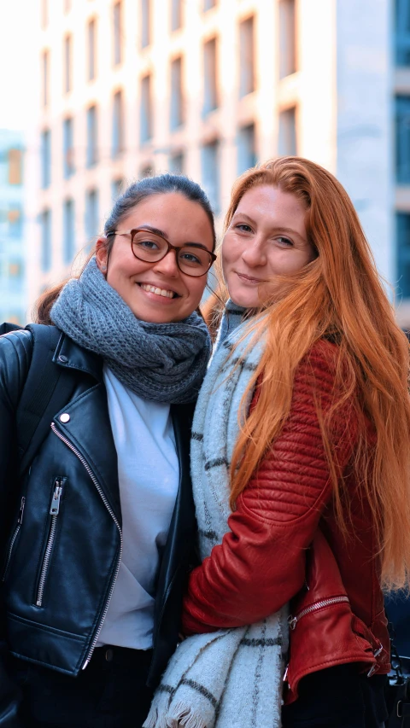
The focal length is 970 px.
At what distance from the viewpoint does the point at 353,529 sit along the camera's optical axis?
2854mm

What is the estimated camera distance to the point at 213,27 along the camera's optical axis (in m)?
26.9

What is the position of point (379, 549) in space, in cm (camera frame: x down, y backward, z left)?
(56, -291, -53)

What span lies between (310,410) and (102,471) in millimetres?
608

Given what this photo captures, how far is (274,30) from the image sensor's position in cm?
2402

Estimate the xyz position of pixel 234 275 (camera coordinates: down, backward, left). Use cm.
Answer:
(-30, -330, -10)

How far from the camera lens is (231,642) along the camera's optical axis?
9.04 ft

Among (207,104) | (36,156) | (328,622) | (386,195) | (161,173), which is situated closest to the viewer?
(328,622)

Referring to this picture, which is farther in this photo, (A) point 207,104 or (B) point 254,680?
(A) point 207,104

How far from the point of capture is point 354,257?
10.6 ft

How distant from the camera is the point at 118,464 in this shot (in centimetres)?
284

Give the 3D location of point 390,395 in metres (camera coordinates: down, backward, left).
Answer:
(0.10, -2.95, -0.57)

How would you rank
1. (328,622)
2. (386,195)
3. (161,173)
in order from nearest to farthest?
(328,622), (161,173), (386,195)

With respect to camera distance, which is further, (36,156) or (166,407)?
(36,156)

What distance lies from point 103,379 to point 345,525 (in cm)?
84

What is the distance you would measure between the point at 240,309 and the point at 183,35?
1065 inches

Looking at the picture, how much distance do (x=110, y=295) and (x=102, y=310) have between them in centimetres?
7

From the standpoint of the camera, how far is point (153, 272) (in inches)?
121

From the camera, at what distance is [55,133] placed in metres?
37.7

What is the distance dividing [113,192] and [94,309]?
30.4m

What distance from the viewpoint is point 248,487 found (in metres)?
2.75

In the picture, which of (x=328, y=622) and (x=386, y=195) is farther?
(x=386, y=195)

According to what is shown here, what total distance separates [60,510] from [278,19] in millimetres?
23125
